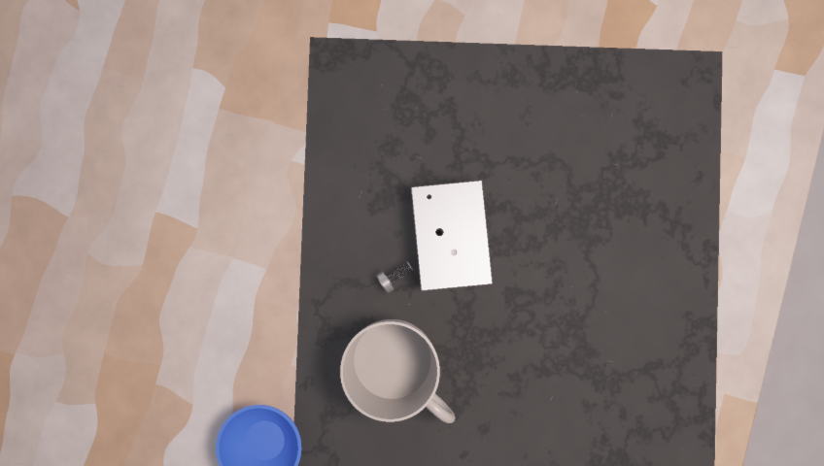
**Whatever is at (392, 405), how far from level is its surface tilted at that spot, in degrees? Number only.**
86

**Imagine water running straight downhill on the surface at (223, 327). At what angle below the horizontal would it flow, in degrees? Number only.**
0

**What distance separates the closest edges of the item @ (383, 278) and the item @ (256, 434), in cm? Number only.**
16

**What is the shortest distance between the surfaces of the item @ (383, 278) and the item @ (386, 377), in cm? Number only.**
3

